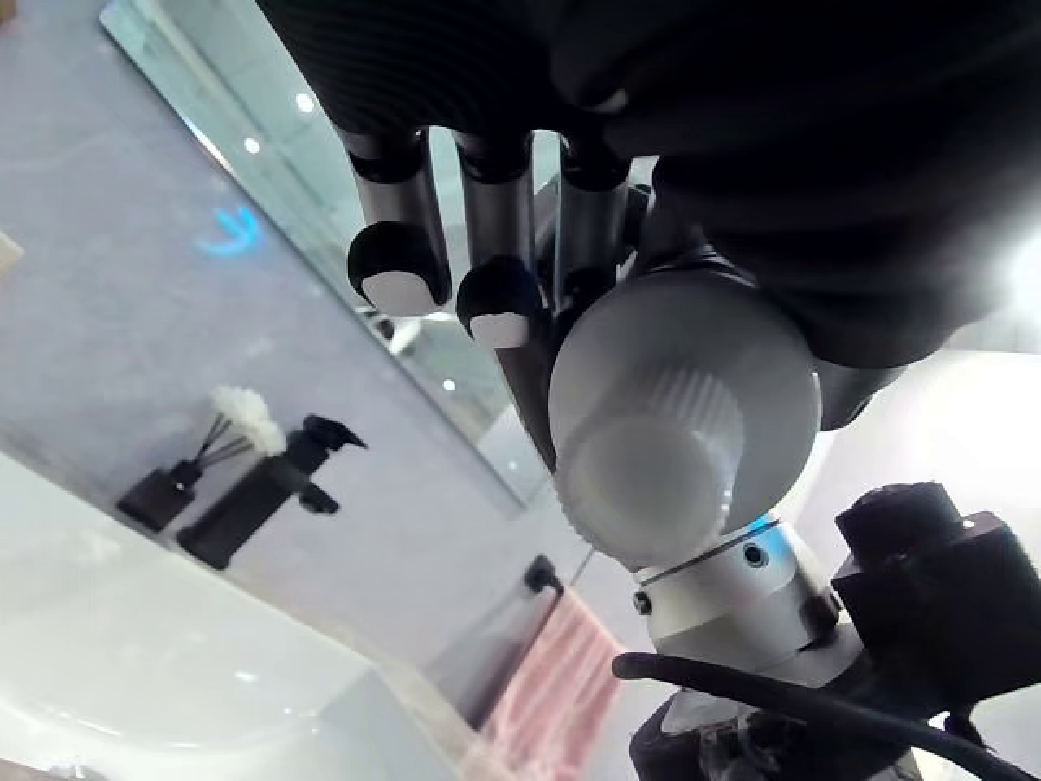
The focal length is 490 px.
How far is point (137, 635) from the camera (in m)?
0.378
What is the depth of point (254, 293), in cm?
50.4
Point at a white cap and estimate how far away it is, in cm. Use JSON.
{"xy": [648, 464], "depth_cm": 8.1}
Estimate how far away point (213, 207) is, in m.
0.468
